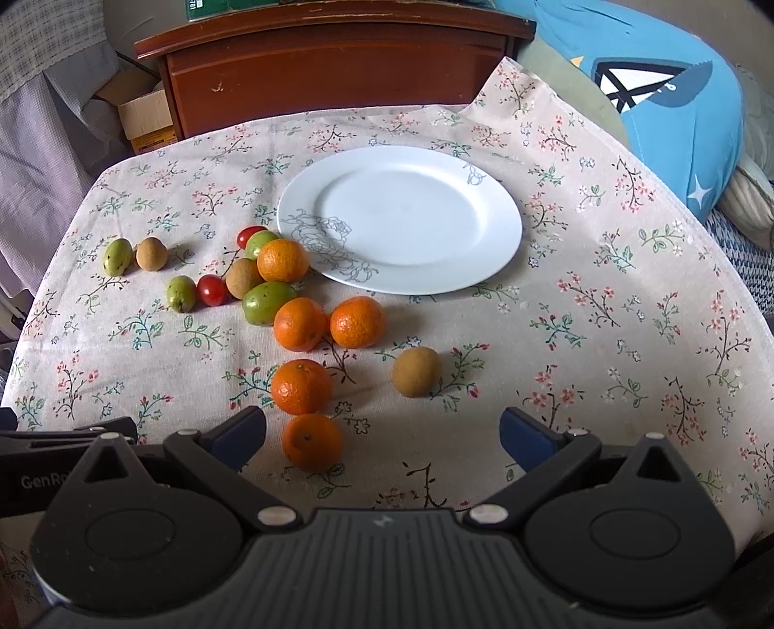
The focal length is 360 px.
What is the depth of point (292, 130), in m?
0.380
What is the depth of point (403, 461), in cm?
18.1
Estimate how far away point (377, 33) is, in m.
0.327
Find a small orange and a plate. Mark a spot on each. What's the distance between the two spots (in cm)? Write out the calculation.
Small orange: pixel (283, 261), depth ≈ 21.9 cm
Plate: pixel (382, 219), depth ≈ 29.4 cm
Offset across the image ≈ 7.9 cm
Depth offset = 29.4 - 21.9 = 7.5 cm
Straight-line distance = √(offset across the image² + depth offset²) = √(7.9² + 7.5²) = 10.9 cm
